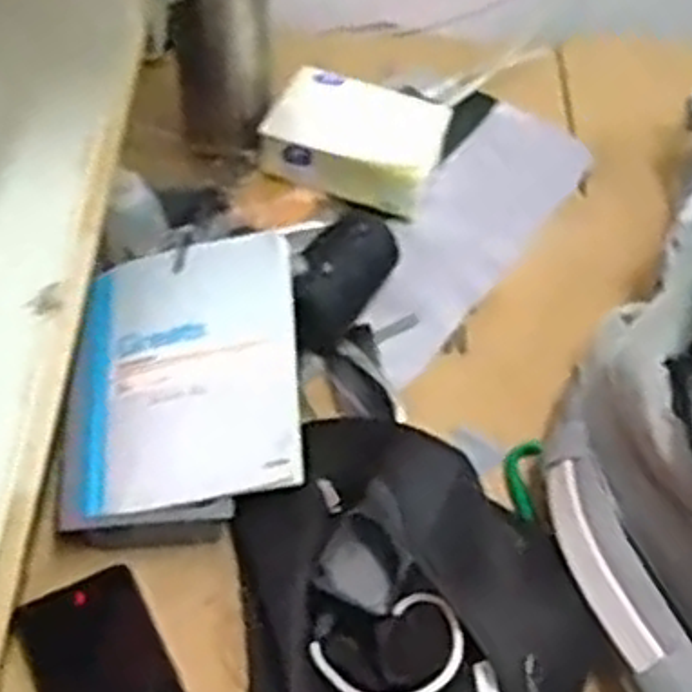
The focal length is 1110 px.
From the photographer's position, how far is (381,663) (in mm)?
637

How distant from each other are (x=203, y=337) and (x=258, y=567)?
161 millimetres

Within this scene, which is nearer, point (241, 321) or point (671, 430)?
point (671, 430)

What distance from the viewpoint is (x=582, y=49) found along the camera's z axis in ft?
3.39

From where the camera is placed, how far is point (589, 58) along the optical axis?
3.379 ft

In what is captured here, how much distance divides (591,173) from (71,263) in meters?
0.54

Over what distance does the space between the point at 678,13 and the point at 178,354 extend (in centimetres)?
75.2

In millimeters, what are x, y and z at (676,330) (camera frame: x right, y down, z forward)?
(202, -9, 670)

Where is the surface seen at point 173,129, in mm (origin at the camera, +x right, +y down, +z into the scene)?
(-151, -189, 981)

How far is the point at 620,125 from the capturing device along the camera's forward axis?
0.98 m

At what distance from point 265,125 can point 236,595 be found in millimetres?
367

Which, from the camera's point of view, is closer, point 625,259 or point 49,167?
point 49,167

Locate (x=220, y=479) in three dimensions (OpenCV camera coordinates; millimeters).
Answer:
(-78, 82, 697)

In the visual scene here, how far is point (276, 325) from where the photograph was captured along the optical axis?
0.76 meters

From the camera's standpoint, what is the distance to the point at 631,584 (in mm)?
642

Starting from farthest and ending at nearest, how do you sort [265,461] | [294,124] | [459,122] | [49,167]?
[459,122], [294,124], [265,461], [49,167]

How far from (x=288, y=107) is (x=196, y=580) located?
1.261ft

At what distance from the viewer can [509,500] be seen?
0.75 metres

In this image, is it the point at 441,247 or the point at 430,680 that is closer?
the point at 430,680

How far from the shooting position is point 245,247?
0.79m

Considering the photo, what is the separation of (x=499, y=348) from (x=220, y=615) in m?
0.29

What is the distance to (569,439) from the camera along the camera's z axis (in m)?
0.74

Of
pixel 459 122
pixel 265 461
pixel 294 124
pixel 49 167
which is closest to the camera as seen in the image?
pixel 49 167
